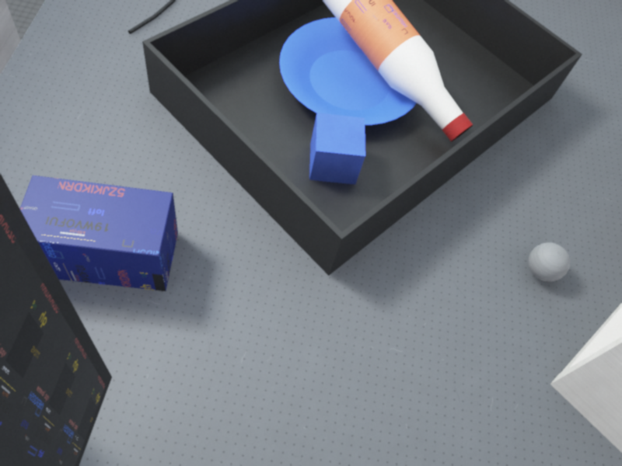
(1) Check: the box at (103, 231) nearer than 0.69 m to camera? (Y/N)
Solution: Y
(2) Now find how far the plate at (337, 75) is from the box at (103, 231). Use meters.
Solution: 0.357
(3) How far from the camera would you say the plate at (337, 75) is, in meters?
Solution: 0.717
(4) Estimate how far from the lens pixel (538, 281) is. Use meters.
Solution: 0.615
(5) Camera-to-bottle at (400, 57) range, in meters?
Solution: 0.648
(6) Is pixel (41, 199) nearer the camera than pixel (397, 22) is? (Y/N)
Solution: Y
